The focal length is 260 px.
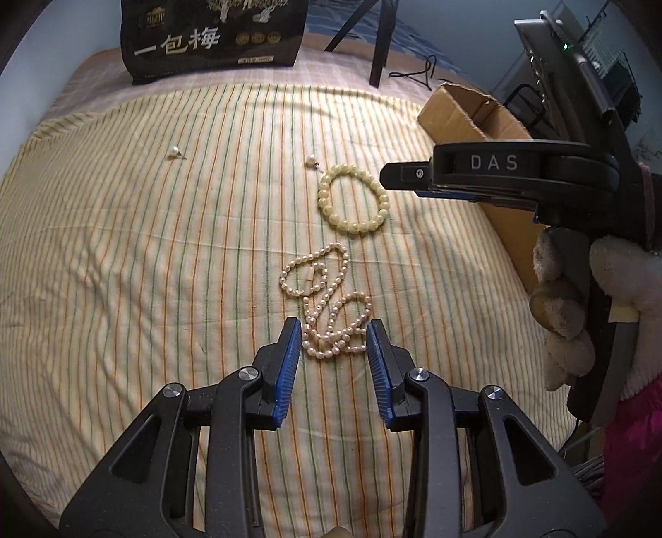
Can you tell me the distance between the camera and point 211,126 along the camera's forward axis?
0.188 metres

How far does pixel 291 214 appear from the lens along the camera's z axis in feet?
0.572

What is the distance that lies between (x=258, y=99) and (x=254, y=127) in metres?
0.048

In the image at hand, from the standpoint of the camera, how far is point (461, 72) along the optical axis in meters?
0.564

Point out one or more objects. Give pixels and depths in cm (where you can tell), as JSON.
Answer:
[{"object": "tangled pink pearl necklace", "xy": [323, 337]}, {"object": "striped cloth", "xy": [145, 257], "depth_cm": 13.3}, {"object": "pale yellow bead bracelet", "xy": [354, 199]}]

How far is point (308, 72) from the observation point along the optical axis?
27.2 centimetres

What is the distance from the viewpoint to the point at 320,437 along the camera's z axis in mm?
124

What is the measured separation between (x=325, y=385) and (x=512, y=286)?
0.203 m

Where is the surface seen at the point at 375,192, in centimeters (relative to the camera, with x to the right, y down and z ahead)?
(3.6, -5.6, 20.1)

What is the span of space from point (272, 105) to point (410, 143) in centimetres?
15.1

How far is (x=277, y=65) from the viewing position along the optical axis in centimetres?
26.5

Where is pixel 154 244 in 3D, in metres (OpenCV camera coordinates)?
(-0.116, -0.011, 0.139)

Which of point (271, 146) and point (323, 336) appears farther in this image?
point (271, 146)

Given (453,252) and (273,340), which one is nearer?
(273,340)

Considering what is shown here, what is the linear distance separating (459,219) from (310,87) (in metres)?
0.215

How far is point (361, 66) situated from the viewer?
324 millimetres

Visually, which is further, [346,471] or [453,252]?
[453,252]

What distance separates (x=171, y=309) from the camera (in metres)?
0.128
